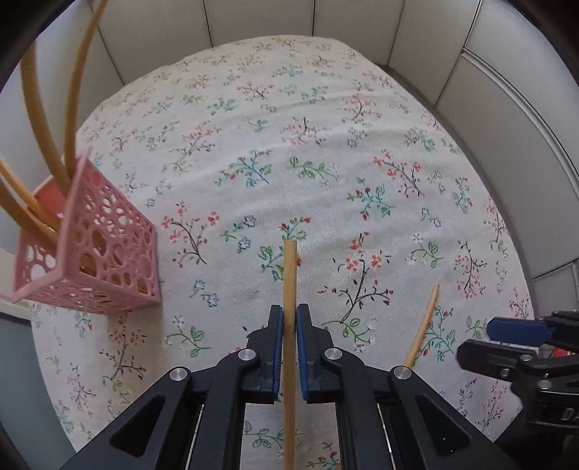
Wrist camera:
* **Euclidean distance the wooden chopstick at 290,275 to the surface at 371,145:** 0.167 m
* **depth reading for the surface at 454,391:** 0.129 m
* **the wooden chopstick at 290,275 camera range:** 0.130 m
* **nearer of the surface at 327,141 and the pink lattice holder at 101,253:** The pink lattice holder at 101,253
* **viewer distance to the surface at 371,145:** 0.201 m
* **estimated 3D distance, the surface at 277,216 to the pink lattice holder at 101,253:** 0.129 m
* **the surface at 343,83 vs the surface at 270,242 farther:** The surface at 343,83
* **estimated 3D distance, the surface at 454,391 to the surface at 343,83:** 0.392 m
